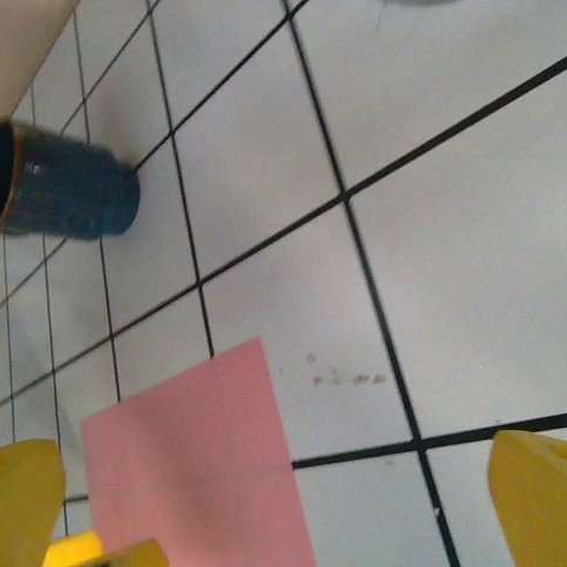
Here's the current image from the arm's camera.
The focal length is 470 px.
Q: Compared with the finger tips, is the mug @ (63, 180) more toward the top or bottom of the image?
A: top
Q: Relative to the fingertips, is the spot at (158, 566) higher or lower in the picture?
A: lower
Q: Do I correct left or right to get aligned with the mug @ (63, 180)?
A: left
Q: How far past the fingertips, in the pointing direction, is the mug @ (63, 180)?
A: 19.5 cm
